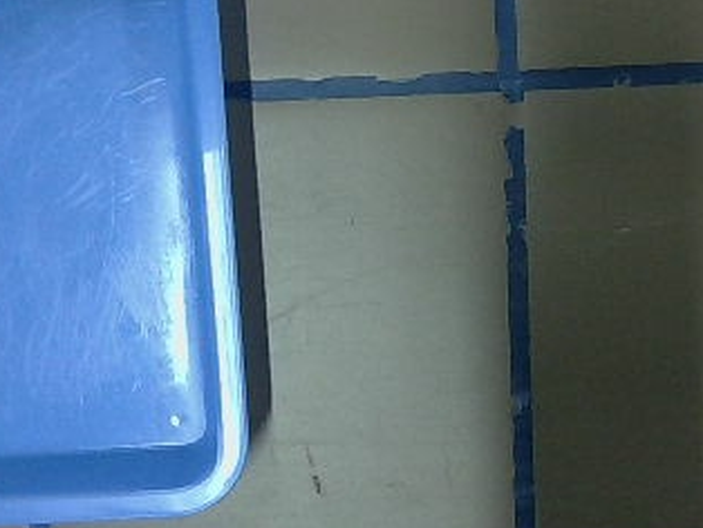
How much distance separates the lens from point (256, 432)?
20.31 inches

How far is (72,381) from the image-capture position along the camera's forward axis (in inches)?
20.28

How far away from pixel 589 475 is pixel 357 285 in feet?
0.49

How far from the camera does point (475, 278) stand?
495 mm

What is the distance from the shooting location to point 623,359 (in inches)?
19.56

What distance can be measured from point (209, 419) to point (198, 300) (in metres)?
0.06

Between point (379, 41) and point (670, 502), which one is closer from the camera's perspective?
point (379, 41)

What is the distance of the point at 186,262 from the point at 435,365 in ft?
0.42

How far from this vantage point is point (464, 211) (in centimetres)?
48.9

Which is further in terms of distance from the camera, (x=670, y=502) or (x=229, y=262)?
(x=670, y=502)

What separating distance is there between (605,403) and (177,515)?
209mm

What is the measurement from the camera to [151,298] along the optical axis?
505 mm

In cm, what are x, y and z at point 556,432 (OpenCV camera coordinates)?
(10.0, 8.2, 50.6)

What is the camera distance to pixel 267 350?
1.666ft

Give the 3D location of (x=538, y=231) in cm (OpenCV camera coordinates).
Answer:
(8.9, -1.5, 48.8)

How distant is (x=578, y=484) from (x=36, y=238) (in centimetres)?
28.6

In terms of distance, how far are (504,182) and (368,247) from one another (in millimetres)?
72

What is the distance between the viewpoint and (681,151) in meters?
0.48

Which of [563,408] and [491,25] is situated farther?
[563,408]

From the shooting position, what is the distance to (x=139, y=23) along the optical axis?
480 mm

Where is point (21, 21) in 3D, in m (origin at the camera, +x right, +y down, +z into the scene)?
(-0.151, -0.112, 0.485)
